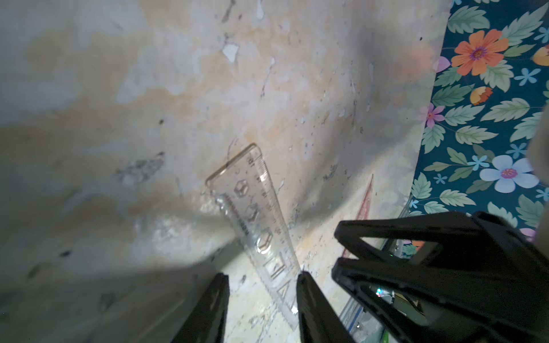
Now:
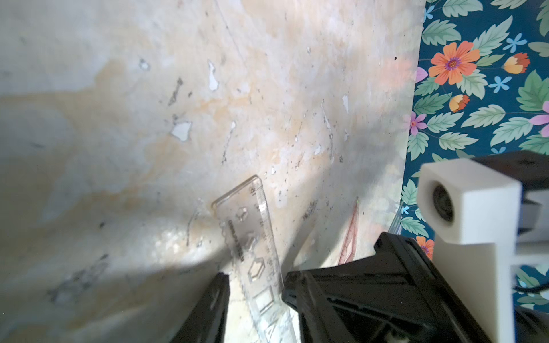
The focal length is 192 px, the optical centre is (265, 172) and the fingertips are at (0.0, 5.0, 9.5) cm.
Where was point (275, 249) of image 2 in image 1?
[297, 200]
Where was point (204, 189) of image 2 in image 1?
[244, 117]
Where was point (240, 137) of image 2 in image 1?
[278, 76]
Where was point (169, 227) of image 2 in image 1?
[213, 145]
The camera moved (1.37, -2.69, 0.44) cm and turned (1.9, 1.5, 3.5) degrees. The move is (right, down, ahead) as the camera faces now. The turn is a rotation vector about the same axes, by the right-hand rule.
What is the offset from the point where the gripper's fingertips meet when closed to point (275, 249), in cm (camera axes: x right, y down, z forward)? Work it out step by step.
In image 1: (297, 200)
Lens distortion: small
Corrected for the turn = (297, 200) rotated by (-1.9, -1.5, -3.5) degrees = (294, 205)
Parallax in y = 205 - 249 = -44 px
Pixels from centre = 205 - 172 = 33 px
Depth = (focal length * move down - pixels from centre * move ahead) / parallax = (192 * (-2.69) - 33 * 0.44) / (-44) = (-516.48 - 14.52) / (-44) = -531 / (-44) = 12.1 cm
Right of the camera: about 0.6 cm
Down from the camera: about 4.5 cm
Offset = (right, down, depth) - fingertips = (0.6, 4.5, 12.1) - (0.0, 5.0, 9.5) = (0.6, -0.5, 2.6) cm
Between the fingers? no
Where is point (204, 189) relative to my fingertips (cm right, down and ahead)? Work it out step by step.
In image 1: (244, 117)
Lens distortion: small, but non-square pixels can throw off triangulation
Estimated depth: about 8.4 cm
Right of the camera = (x - centre x) * depth / focal length = (204 - 265) * 8.4 / 192 = -2.7 cm
Down from the camera = (y - centre y) * depth / focal length = (189 - 172) * 8.4 / 192 = 0.7 cm
Offset = (right, down, depth) - fingertips = (-2.7, 0.7, 8.4) - (0.0, 5.0, 9.5) = (-2.7, -4.3, -1.1) cm
Between the fingers? no
